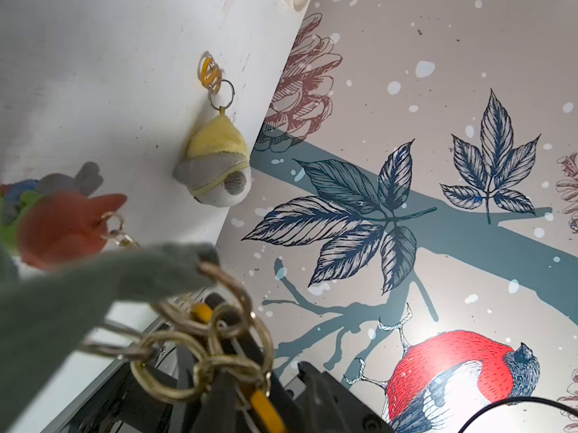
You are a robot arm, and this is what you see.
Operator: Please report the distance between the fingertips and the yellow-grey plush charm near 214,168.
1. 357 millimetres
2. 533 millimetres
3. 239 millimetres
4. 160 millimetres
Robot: 3
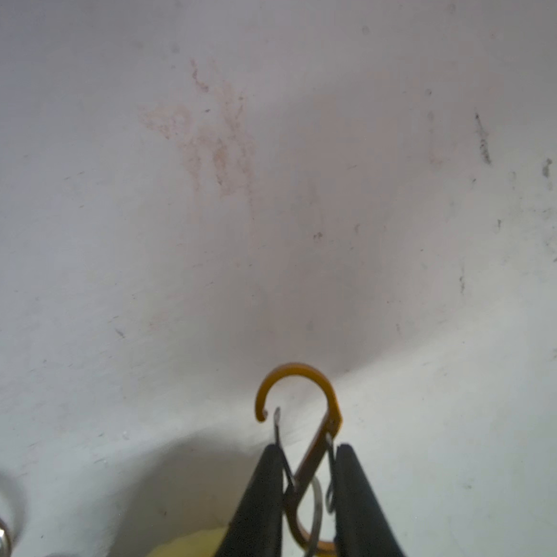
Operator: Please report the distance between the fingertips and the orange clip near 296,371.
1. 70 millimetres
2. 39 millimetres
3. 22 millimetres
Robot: 2
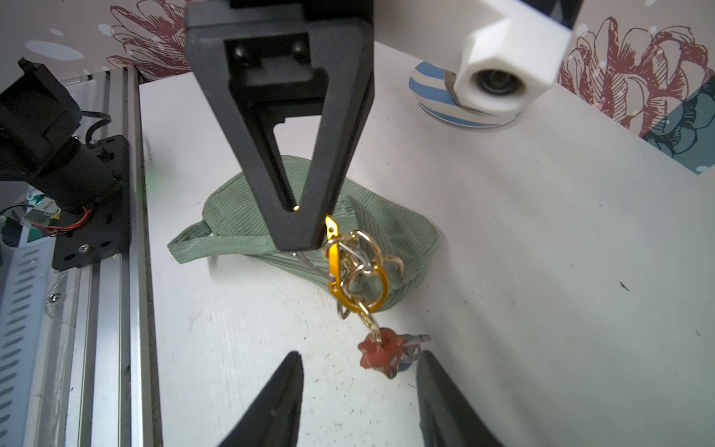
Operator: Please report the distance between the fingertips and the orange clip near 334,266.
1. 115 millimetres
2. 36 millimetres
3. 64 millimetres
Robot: 2
